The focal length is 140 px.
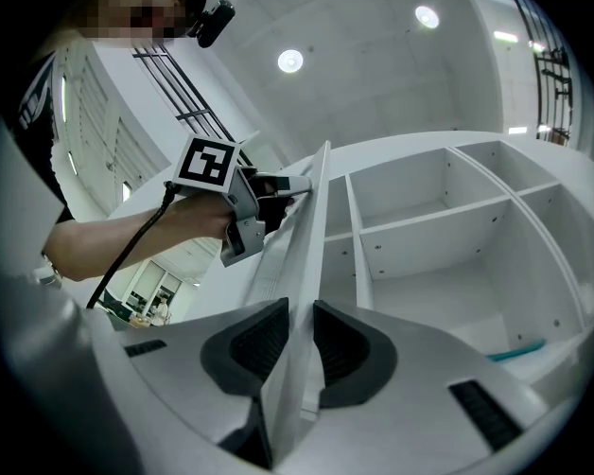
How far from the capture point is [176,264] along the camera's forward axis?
167.93 inches

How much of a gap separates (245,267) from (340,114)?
4.879 meters

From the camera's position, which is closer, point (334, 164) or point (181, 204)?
point (181, 204)

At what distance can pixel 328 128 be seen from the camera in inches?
148.58

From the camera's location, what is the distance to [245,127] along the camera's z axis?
2.831 m

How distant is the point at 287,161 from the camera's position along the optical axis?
11.936ft

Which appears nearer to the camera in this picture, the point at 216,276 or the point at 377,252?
the point at 377,252

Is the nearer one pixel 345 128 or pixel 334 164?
pixel 334 164

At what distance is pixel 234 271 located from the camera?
0.970 meters

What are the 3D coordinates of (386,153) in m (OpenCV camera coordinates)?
(0.743, -0.695, 0.962)

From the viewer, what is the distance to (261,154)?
386.4 cm

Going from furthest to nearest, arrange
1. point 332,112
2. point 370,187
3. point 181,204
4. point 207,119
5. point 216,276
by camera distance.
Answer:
point 332,112 → point 207,119 → point 216,276 → point 370,187 → point 181,204

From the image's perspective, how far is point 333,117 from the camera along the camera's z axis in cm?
348.6

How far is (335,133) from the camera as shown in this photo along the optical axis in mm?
3858

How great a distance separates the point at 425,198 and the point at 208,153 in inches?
28.47

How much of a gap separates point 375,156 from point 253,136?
11.322 ft

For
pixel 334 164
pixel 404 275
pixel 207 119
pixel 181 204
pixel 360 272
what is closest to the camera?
pixel 181 204

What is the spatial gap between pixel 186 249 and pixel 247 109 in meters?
3.829

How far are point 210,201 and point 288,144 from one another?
4.569 meters

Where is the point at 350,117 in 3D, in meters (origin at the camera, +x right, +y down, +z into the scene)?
(1.589, -3.586, 3.342)

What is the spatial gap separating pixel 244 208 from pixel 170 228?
0.358 feet

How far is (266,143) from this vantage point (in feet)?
11.212

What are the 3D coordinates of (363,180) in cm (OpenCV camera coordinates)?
(25.4, -21.8, 49.0)
